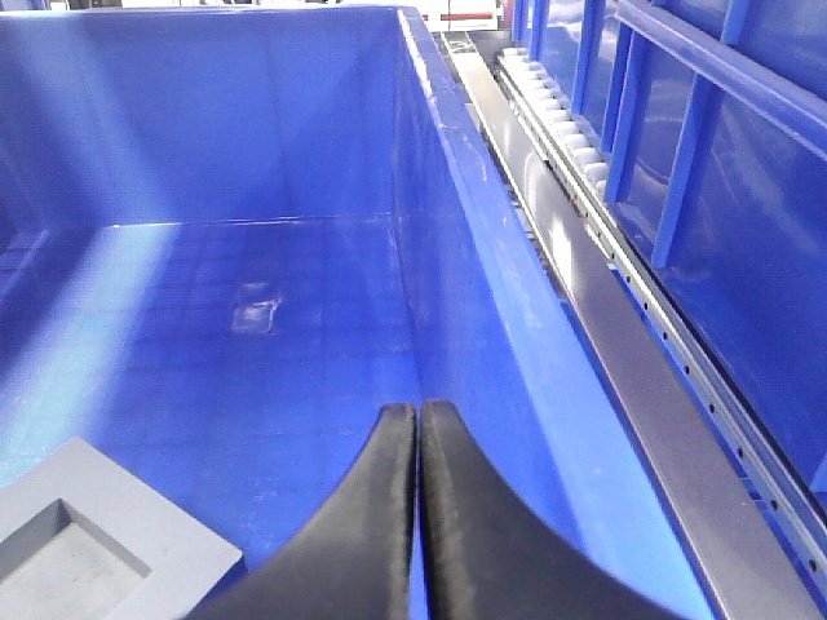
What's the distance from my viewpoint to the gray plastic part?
237 millimeters
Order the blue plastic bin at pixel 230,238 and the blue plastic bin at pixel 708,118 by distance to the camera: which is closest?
the blue plastic bin at pixel 708,118
